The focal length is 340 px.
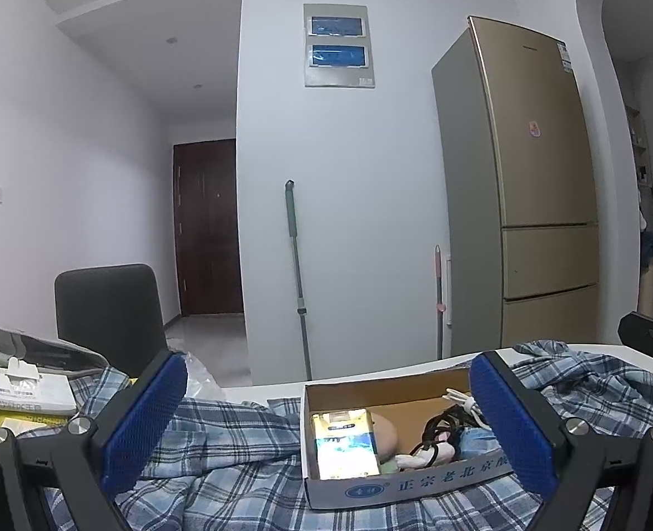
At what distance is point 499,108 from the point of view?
3.291 ft

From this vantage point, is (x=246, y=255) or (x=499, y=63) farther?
(x=246, y=255)

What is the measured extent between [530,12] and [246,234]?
217.3 centimetres

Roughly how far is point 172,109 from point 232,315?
2.58 meters

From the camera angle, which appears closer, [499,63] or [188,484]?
[188,484]

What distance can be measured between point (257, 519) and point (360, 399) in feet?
0.74

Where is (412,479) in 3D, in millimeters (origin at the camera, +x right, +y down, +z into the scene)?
(70, 178, 237)

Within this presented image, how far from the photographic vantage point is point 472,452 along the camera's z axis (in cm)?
27.0

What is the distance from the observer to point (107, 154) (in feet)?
7.42

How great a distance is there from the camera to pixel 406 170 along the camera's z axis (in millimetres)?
1497

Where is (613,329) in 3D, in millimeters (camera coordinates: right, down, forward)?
(1424, 334, 1227)

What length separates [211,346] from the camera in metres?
2.98

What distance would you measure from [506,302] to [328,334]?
775 millimetres

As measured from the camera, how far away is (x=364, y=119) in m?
1.46

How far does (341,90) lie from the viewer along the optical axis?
4.729 feet

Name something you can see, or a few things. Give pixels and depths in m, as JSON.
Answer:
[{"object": "shallow cardboard box", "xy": [401, 485], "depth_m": 0.238}]

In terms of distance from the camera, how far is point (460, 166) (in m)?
1.33
